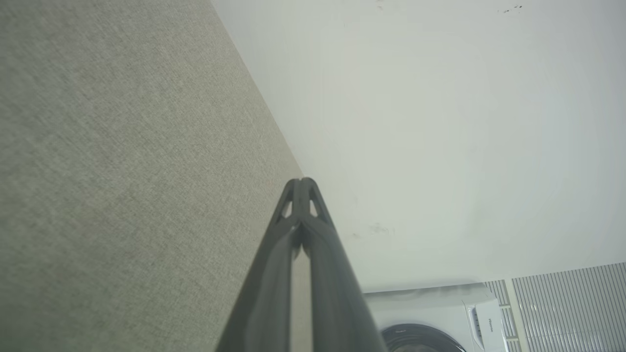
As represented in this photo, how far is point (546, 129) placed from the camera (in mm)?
641

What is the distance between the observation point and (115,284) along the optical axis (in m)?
0.14

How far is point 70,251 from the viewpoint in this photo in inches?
4.73

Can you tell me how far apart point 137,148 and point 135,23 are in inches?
4.35

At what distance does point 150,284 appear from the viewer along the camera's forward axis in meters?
0.15

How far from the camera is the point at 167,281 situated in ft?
0.54

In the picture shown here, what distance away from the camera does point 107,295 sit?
132 mm

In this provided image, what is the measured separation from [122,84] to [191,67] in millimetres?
92

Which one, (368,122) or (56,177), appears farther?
(368,122)

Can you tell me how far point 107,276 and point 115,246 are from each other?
17 millimetres

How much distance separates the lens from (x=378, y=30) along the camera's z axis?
52.0cm

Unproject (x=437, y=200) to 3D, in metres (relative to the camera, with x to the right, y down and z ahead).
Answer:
(0.430, 0.117, 0.811)

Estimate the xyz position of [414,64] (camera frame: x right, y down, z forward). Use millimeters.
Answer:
(241, -239, 558)

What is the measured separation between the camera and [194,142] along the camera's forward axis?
0.724 feet

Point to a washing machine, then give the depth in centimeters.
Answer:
[440, 318], 104.3 centimeters

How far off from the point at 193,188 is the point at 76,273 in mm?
96

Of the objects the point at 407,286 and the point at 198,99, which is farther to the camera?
the point at 407,286

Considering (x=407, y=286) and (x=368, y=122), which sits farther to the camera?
(x=407, y=286)
